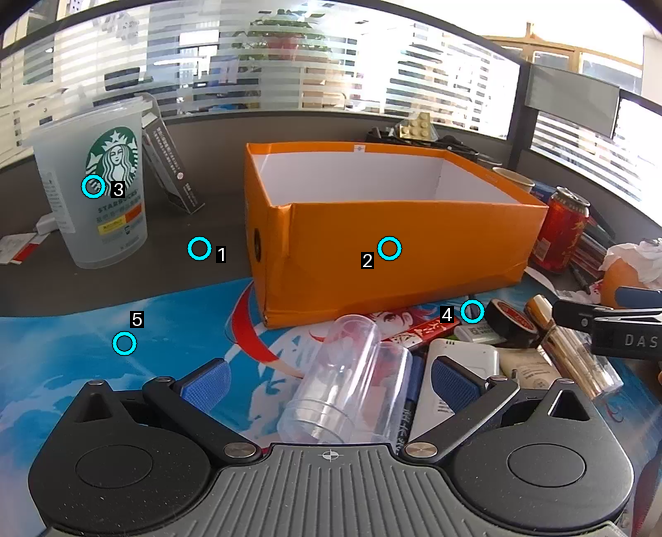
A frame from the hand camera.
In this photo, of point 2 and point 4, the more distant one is point 4.
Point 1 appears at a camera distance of 32.3 centimeters.
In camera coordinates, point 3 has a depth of 22.5 centimeters.
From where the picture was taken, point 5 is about 20.4 centimeters away.
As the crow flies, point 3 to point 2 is 28.5 centimeters.
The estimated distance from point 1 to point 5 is 14.9 centimeters.
